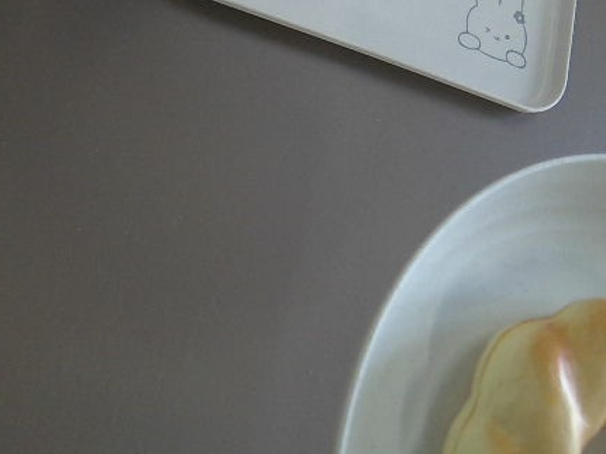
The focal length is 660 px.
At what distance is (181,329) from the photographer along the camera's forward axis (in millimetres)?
377

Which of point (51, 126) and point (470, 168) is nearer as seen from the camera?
point (51, 126)

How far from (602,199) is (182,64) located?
10.47 inches

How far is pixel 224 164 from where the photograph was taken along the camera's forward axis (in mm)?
395

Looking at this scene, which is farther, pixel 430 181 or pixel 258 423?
pixel 430 181

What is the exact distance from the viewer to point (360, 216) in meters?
0.426

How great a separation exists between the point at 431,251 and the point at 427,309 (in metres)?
0.016

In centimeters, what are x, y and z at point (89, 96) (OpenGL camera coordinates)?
(-12.2, 7.5, -36.8)

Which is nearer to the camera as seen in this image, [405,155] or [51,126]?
[51,126]

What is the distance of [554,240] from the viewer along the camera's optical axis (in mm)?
199

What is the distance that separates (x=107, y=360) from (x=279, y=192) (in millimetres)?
140

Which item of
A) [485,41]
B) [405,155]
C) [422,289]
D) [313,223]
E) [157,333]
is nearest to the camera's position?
[422,289]

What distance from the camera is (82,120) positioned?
0.365 metres

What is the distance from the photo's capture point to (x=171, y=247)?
37.9 cm

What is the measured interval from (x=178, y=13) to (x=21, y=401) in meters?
0.237

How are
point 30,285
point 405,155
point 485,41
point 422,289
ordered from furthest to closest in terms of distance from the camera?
point 485,41 → point 405,155 → point 30,285 → point 422,289

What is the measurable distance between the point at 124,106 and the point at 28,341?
140 millimetres

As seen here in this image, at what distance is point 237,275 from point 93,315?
0.278 feet

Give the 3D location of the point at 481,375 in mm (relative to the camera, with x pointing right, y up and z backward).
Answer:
(47, -40, -179)

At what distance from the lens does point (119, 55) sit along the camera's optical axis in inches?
14.79

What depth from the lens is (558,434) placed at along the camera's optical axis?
0.163 meters

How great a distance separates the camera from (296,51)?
1.374 feet

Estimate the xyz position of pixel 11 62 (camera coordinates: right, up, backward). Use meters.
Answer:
(-0.161, 0.091, -0.353)
